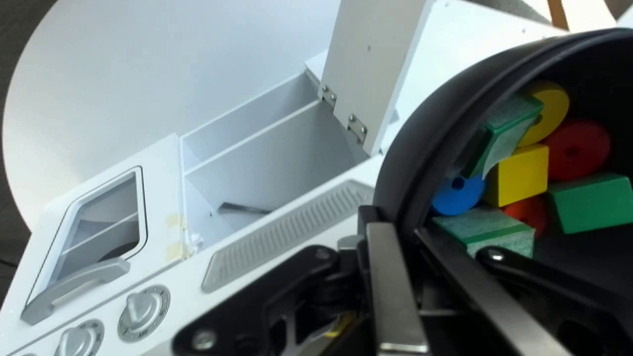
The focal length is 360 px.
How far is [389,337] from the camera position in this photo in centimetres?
7.4

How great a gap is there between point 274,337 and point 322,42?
64.1cm

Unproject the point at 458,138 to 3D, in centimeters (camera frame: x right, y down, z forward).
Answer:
(4.7, -1.4, 12.1)

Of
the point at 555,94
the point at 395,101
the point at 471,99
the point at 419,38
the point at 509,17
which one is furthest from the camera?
the point at 509,17

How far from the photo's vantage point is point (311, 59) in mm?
608

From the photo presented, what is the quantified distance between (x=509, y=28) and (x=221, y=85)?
0.458 metres

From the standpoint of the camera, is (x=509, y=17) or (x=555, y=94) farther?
(x=509, y=17)

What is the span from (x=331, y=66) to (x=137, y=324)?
37.3cm

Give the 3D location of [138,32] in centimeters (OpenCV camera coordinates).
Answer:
(-28.1, -23.1, 56.8)

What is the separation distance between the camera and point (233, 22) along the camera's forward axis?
0.599m

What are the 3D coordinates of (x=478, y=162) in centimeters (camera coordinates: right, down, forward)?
(7.0, -0.8, 15.8)

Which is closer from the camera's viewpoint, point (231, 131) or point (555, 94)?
point (555, 94)

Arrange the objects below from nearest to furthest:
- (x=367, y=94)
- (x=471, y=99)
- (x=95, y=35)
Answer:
(x=471, y=99), (x=367, y=94), (x=95, y=35)

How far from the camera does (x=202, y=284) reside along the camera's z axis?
0.346 metres

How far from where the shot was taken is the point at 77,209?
568 mm

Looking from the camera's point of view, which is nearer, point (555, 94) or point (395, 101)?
point (555, 94)

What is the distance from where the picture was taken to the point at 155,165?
1.835 ft

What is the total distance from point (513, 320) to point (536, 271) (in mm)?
39

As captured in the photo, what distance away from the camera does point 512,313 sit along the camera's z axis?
0.275 ft

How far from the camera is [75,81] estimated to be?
58.0 centimetres

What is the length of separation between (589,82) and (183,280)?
35.7 cm

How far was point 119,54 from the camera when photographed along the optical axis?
57.7 centimetres

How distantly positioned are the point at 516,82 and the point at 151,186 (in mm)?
500
